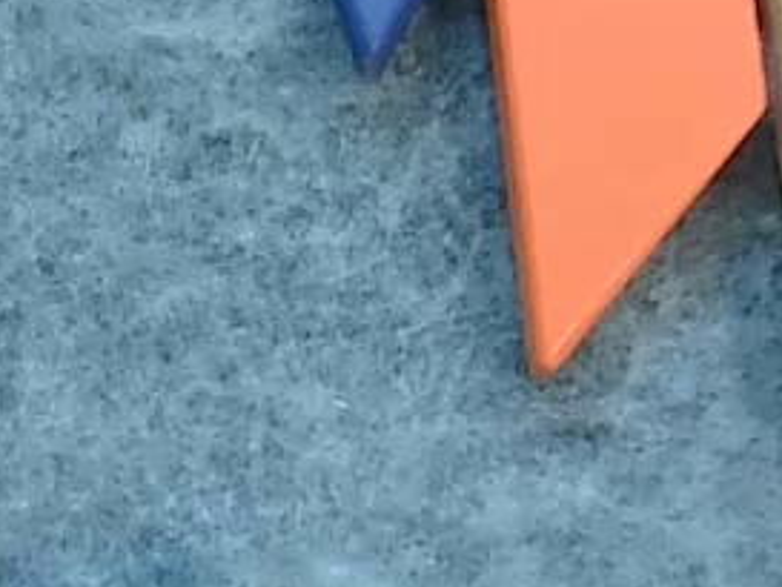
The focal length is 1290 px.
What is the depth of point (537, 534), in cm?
13.0
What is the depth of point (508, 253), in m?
0.132
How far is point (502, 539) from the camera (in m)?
0.130
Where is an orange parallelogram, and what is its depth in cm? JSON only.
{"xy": [631, 93], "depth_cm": 12.3}
